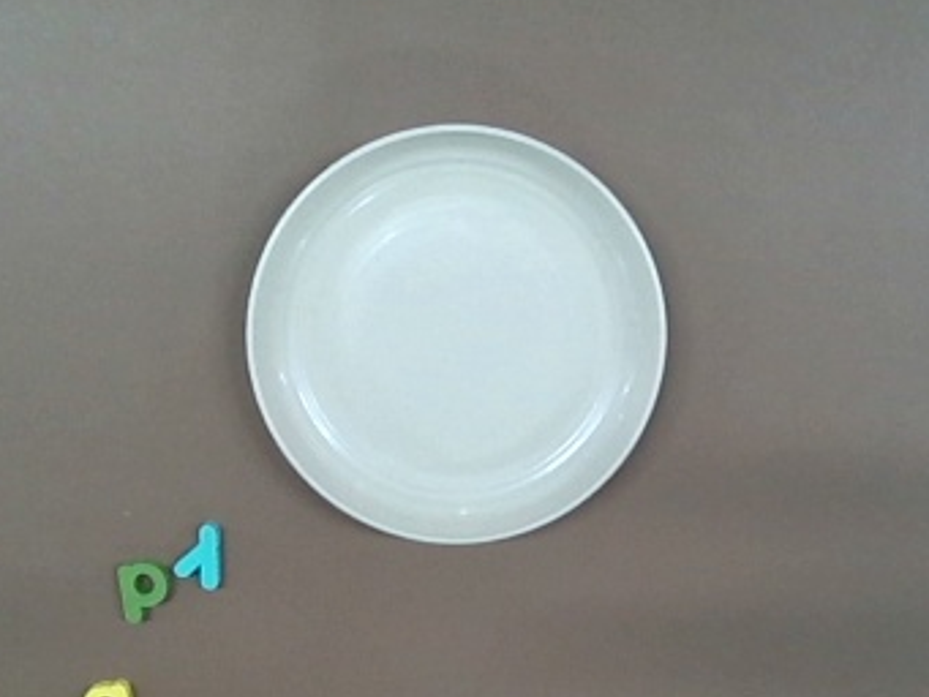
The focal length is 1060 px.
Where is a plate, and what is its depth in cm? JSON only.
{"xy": [456, 314], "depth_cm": 51.6}
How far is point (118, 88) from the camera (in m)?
0.489
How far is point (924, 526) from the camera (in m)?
0.552
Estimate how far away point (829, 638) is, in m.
0.568
